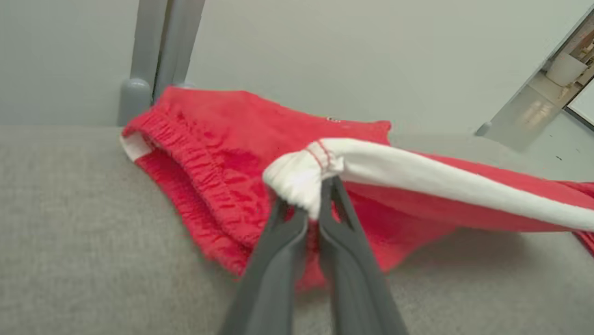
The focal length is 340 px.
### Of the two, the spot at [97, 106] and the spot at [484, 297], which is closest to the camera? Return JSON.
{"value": "spot at [484, 297]"}

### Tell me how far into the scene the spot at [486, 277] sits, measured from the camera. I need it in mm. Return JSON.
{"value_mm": 234}

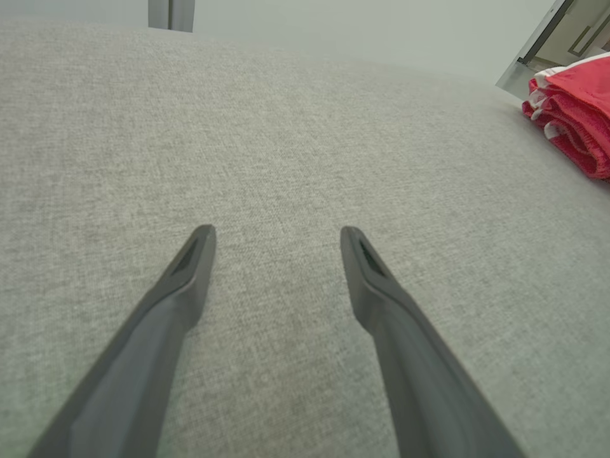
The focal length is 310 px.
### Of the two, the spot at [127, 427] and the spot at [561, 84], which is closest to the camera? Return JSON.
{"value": "spot at [127, 427]"}

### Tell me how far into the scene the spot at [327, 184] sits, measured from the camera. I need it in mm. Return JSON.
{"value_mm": 154}

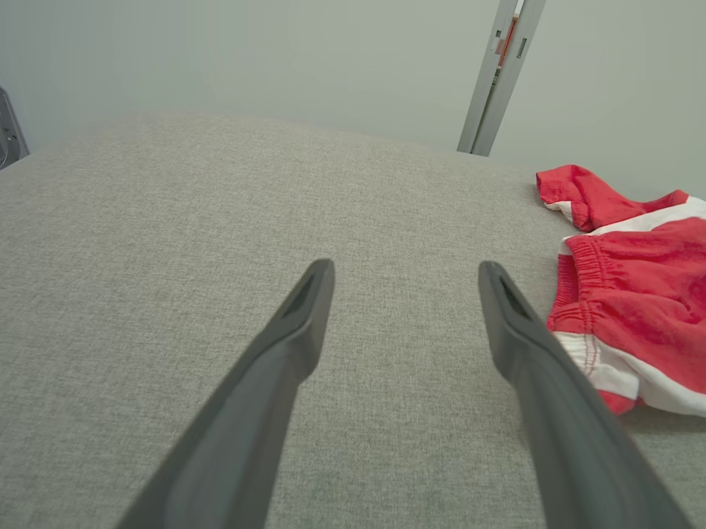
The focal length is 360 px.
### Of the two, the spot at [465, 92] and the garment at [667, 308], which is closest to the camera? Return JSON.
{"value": "garment at [667, 308]"}

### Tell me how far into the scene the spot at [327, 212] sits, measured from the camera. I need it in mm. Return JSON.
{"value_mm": 295}

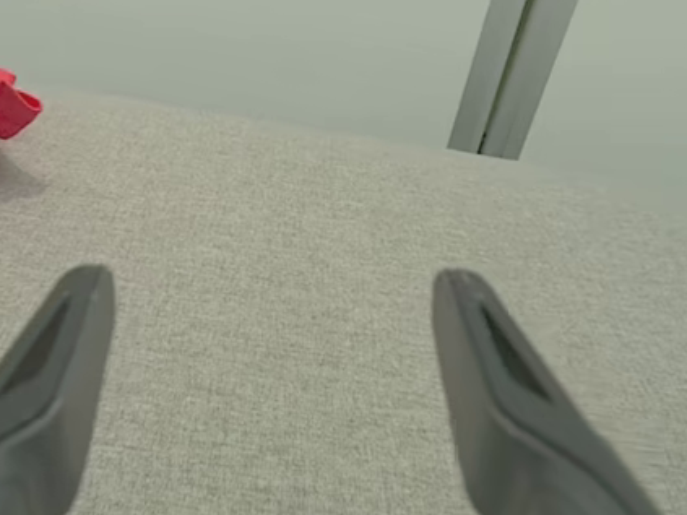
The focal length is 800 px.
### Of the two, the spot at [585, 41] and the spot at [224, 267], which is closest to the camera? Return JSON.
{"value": "spot at [224, 267]"}

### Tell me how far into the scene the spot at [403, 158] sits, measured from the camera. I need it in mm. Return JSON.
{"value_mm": 470}

